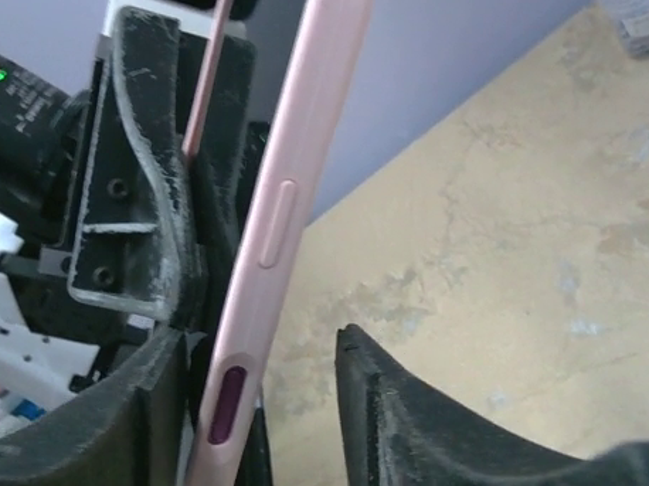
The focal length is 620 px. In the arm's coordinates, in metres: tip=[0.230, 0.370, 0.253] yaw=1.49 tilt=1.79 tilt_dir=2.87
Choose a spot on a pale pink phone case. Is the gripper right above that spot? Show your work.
Pale pink phone case: at (337, 7)
Going straight down, the gripper lands at: (261, 336)
Offset right in the image ≈ 0.060 m
Offset up in the image ≈ 0.005 m
Image right, in the arm's axes = (cos(yaw), sin(yaw)) = (cos(1.49), sin(1.49)) = (0.081, 0.997)
Image up, in the arm's axes = (-sin(yaw), cos(yaw)) = (-0.997, 0.081)
Move = offset right * image right + offset up * image up = 0.060 * (0.081, 0.997) + 0.005 * (-0.997, 0.081) = (0.000, 0.060) m
Goal = tip + move = (0.230, 0.370) + (0.000, 0.060) = (0.230, 0.430) m
Distance to move = sqrt(0.000^2 + 0.060^2) = 0.060 m
Lined up (within 0.02 m)? 0.060 >= 0.02, so no
